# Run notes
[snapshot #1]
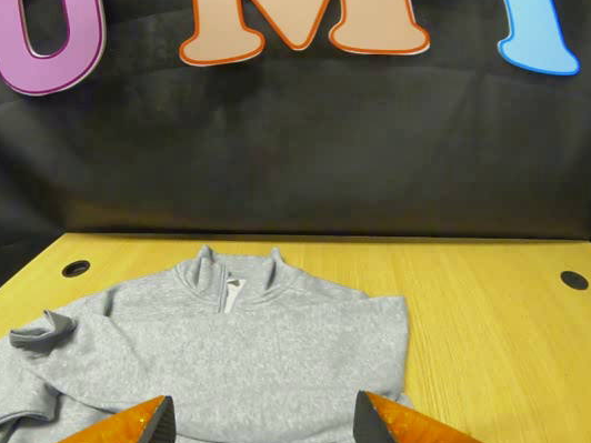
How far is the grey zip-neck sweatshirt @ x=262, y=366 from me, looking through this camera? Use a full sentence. By my estimate, the grey zip-neck sweatshirt @ x=262, y=366 is 31 centimeters from the camera.
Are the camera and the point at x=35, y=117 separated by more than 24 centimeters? yes
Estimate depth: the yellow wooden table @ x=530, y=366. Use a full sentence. In this image, the depth of the yellow wooden table @ x=530, y=366 is roughly 30 centimeters.
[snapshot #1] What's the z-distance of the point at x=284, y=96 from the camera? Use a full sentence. The range from the camera to the point at x=284, y=96 is 50 centimeters.
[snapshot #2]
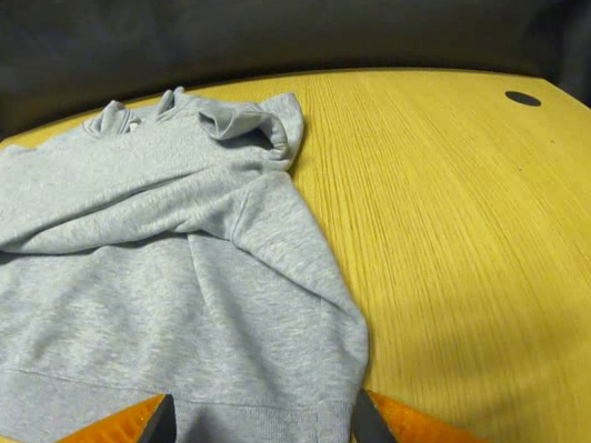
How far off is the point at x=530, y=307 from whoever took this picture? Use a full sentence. Seen from the camera, the point at x=530, y=307 lies at a depth of 17 centimeters.
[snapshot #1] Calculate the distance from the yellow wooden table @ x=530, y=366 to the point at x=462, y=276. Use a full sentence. distance from the yellow wooden table @ x=530, y=366 to the point at x=462, y=276 is roughly 19 centimeters
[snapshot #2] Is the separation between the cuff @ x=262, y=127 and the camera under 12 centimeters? no
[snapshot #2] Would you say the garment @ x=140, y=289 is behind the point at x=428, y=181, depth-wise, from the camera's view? no
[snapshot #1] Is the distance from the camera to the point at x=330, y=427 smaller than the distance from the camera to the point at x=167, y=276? yes
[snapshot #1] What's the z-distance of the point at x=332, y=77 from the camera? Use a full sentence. The distance between the lens and the point at x=332, y=77 is 48 centimeters.
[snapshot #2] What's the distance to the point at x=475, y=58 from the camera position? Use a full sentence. Seen from the camera, the point at x=475, y=58 lies at a depth of 49 centimeters.
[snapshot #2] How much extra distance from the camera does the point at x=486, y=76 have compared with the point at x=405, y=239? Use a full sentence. Along the optical axis, the point at x=486, y=76 is offset behind the point at x=405, y=239 by 27 centimeters.
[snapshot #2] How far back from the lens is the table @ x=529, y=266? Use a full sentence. Relative to the camera, the table @ x=529, y=266 sits at a depth of 19 centimeters.
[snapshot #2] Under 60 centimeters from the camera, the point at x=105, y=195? yes
